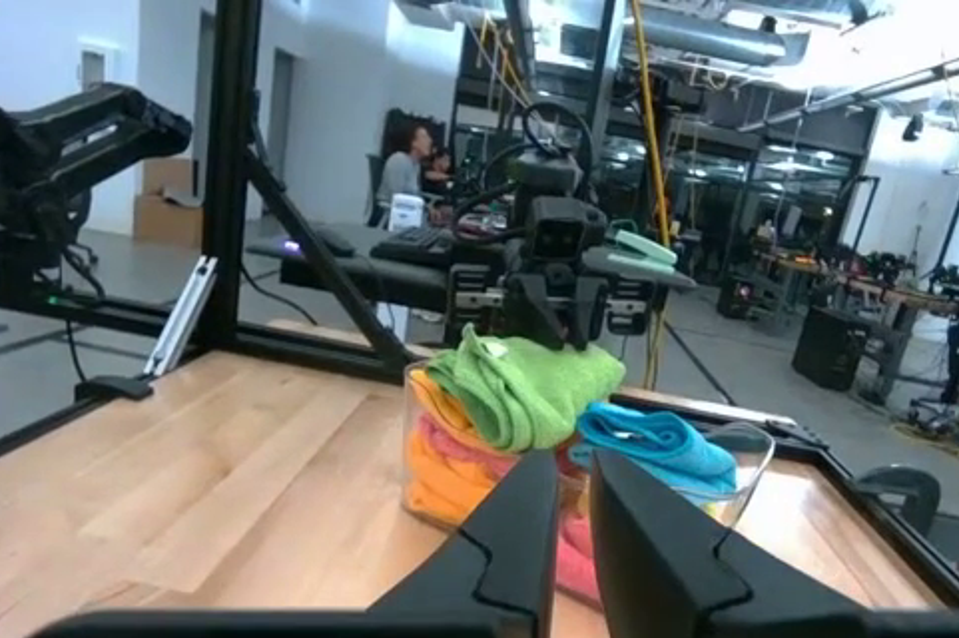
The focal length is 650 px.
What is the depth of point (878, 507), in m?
0.629
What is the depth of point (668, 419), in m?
0.448
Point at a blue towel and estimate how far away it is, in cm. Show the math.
Position in the image: (654, 439)
Edges: (578, 429), (735, 464)
Size in pixels = sqrt((735 - 578)**2 + (464 - 429)**2) = 161 px
Actual size ~ 11.3 cm
Depth = focal length * actual size / size in pixels = 650 * 11.3 / 161 = 45.6 cm
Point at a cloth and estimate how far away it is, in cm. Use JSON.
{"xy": [447, 447], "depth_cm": 46.2}
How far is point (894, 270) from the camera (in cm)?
495.7
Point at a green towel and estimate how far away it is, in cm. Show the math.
Position in the image: (521, 385)
Edges: (489, 338), (575, 424)
Size in pixels = sqrt((575 - 489)**2 + (424 - 338)**2) = 122 px
Actual size ~ 8.7 cm
Depth = focal length * actual size / size in pixels = 650 * 8.7 / 122 = 46.4 cm
